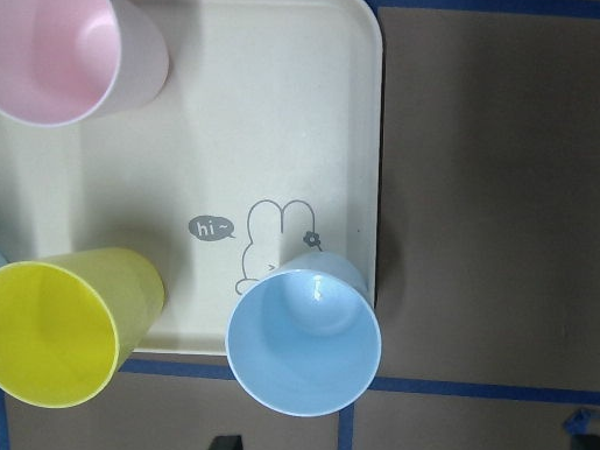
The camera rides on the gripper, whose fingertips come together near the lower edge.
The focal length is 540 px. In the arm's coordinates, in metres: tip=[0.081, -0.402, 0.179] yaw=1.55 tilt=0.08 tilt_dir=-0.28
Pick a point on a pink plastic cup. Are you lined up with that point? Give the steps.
Pink plastic cup: at (78, 53)
Spot straight below the gripper: (397, 286)
Offset right in the picture ≈ -0.179 m
Offset up in the picture ≈ 0.144 m
Picture right, in the arm's axes = (cos(yaw), sin(yaw)) = (cos(1.55), sin(1.55)) = (0.021, 1.000)
Picture up, in the arm's axes = (-sin(yaw), cos(yaw)) = (-1.000, 0.021)
Move = offset right · picture right + offset up · picture up = -0.179 · (0.021, 1.000) + 0.144 · (-1.000, 0.021) = (-0.148, -0.176) m
Target = tip + move = (0.081, -0.402) + (-0.148, -0.176) = (-0.067, -0.578) m
Distance to move = √((-0.148)² + (-0.176)²) = 0.230 m
Lined up (within 0.02 m)? 0.230 ≥ 0.02, so no
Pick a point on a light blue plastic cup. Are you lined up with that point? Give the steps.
Light blue plastic cup: at (303, 346)
Spot straight below the gripper: (397, 286)
Offset right in the picture ≈ -0.057 m
Offset up in the picture ≈ -0.030 m
Picture right, in the arm's axes = (cos(yaw), sin(yaw)) = (cos(1.55), sin(1.55)) = (0.021, 1.000)
Picture up, in the arm's axes = (-sin(yaw), cos(yaw)) = (-1.000, 0.021)
Move = offset right · picture right + offset up · picture up = -0.057 · (0.021, 1.000) + (-0.030) · (-1.000, 0.021) = (0.029, -0.058) m
Target = tip + move = (0.081, -0.402) + (0.029, -0.058) = (0.110, -0.460) m
Distance to move = √(0.029² + (-0.058)²) = 0.065 m
Lined up (within 0.02 m)? 0.065 ≥ 0.02, so no
